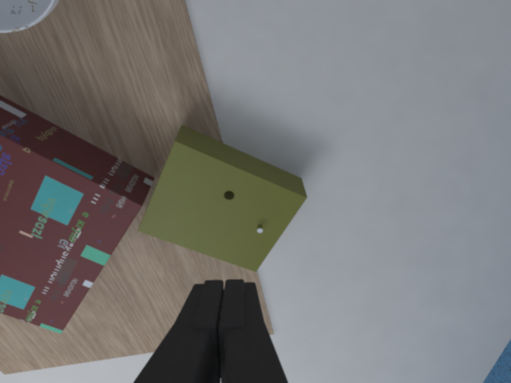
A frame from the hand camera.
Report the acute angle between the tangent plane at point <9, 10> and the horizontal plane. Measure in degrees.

47

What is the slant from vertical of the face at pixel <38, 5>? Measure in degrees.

43

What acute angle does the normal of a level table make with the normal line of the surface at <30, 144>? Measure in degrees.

89

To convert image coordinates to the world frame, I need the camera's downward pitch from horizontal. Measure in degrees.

58

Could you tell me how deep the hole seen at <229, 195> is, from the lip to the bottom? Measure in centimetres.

1.3

